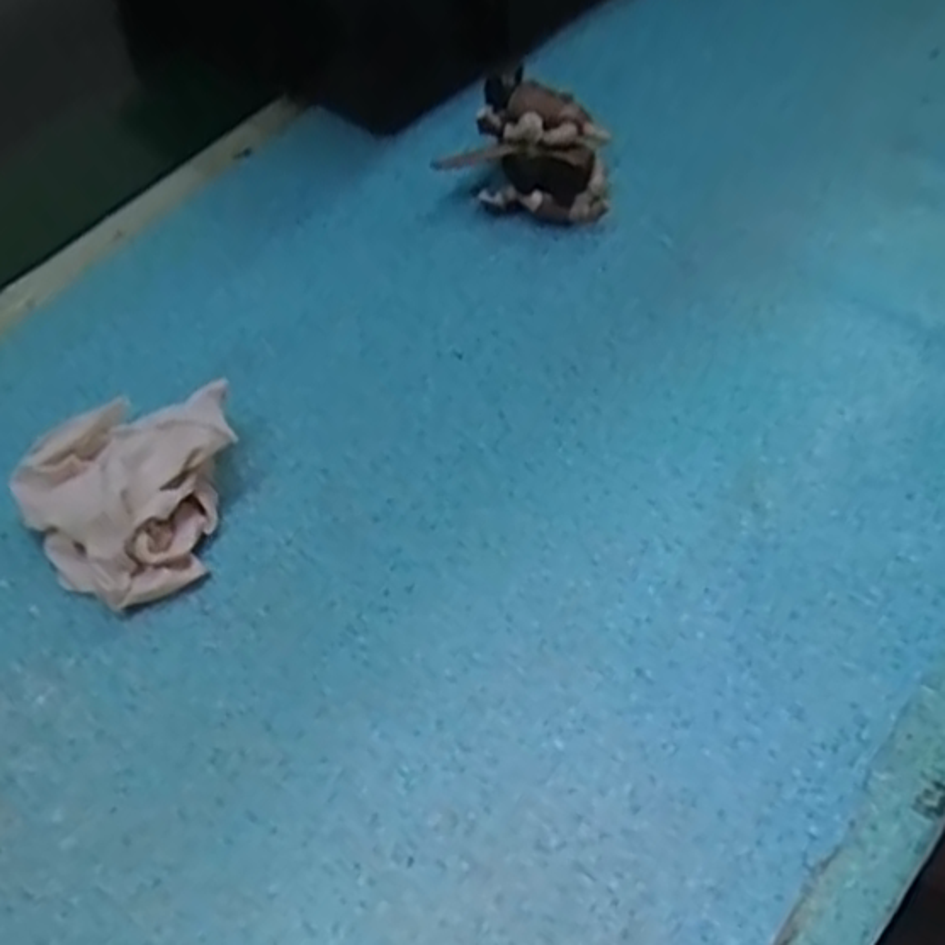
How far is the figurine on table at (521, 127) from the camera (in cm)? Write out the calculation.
Edge pixels: (476, 119), (608, 207)
True size ≈ 7.5 cm
Size in the image = sqrt((608 - 476)^2 + (207 - 119)^2) = 159 px
Focal length ≈ 1010 px
Depth = focal length * true size / size in the image = 1010 * 7.5 / 159 = 47.6 cm
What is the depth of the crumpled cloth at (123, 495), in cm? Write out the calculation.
Edge pixels: (123, 397), (123, 610)
True size ≈ 7.9 cm
Size in the image = 610 - 397 = 213 px
Depth = focal length * true size / size in the image = 1010 * 7.9 / 213 = 37.5 cm
